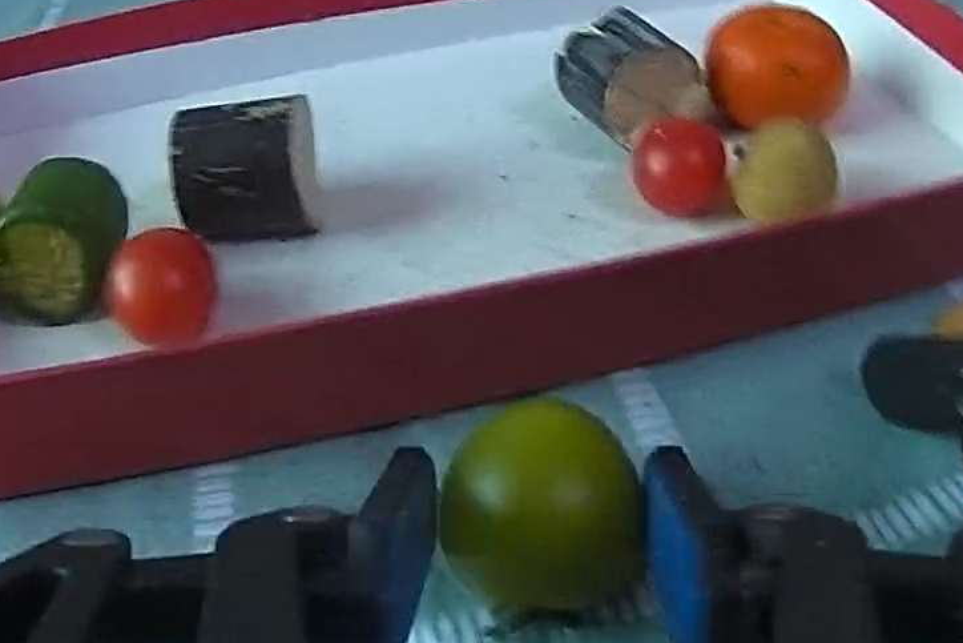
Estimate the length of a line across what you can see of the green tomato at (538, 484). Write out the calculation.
Actual span ≈ 3.4 cm
Endpoints: (533, 400), (547, 615)
Span in the image = √((547 - 533)² + (615 - 400)²) = 215 px
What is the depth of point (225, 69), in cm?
33.2
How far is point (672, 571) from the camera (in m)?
0.114
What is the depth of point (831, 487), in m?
0.182
